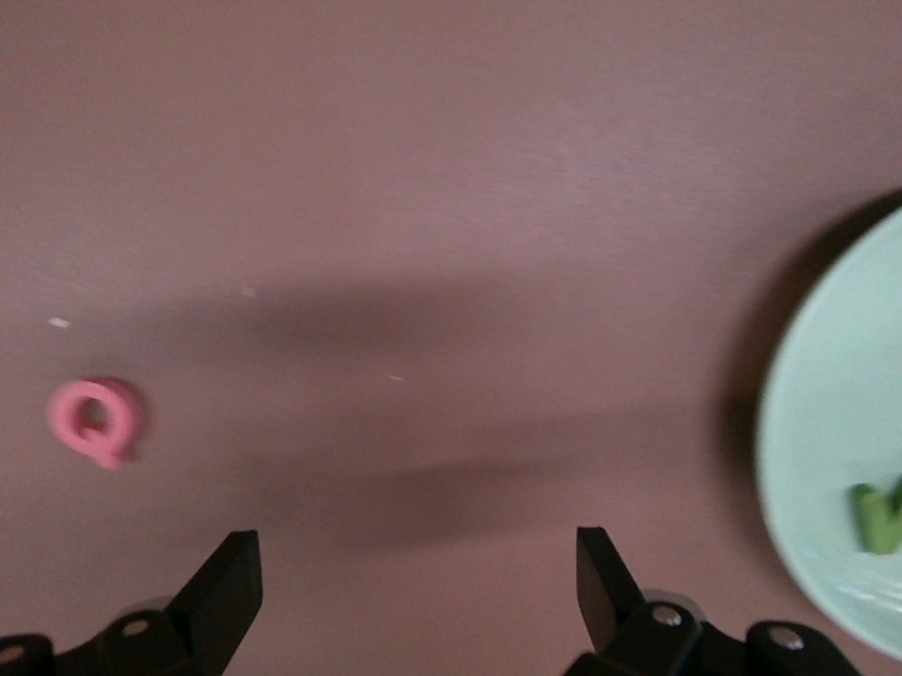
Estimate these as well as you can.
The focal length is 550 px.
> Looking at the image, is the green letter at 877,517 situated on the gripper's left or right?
From what I can see, right.
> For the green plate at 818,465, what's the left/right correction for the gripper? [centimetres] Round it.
That's 16 centimetres right.
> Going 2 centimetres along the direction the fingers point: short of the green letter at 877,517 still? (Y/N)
Y
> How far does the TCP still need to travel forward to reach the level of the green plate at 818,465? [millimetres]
55 millimetres ahead.
